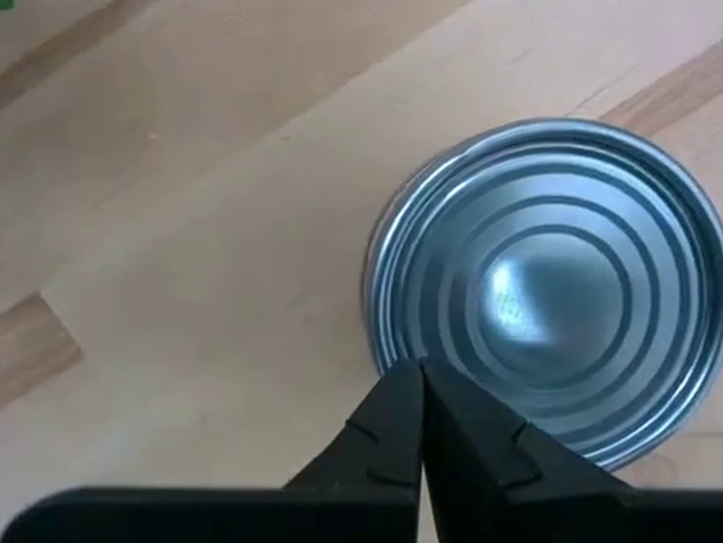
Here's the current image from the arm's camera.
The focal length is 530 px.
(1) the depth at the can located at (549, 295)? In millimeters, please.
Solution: The can located at (549, 295) is at a depth of 128 millimeters.
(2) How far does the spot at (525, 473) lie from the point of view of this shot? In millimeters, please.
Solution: Seen from the camera, the spot at (525, 473) lies at a depth of 60 millimeters.
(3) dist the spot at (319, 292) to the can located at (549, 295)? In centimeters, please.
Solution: Going straight from the spot at (319, 292) to the can located at (549, 295) covers 6.1 centimeters.
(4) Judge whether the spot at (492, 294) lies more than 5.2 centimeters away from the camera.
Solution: yep
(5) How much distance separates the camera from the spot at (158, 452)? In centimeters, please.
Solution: The spot at (158, 452) sits 15.3 centimeters from the camera.
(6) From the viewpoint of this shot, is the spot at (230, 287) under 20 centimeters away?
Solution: yep
